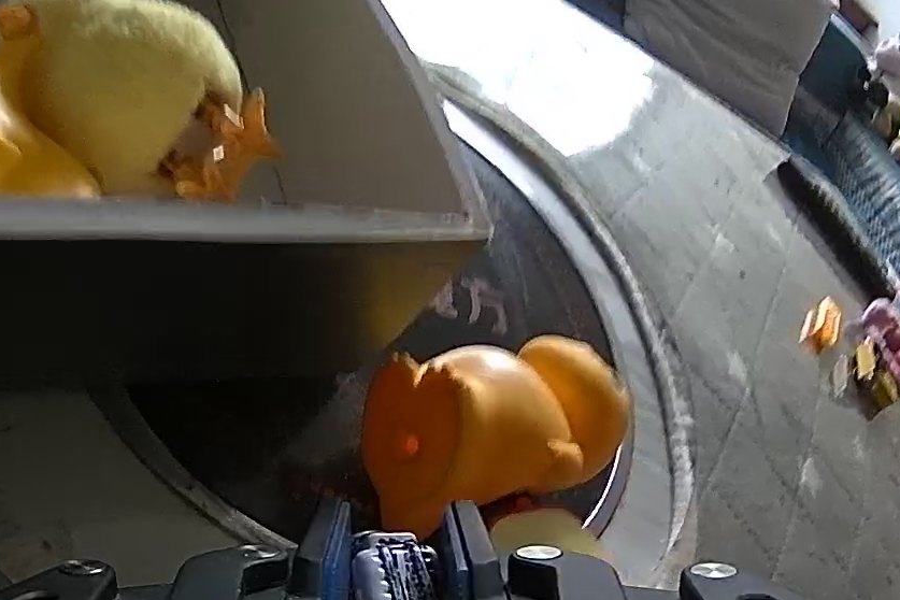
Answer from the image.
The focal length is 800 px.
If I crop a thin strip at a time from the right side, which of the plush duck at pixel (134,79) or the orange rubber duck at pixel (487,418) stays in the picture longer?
the plush duck
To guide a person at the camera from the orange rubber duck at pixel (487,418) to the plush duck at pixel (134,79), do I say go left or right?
left
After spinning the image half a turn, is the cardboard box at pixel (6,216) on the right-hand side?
yes
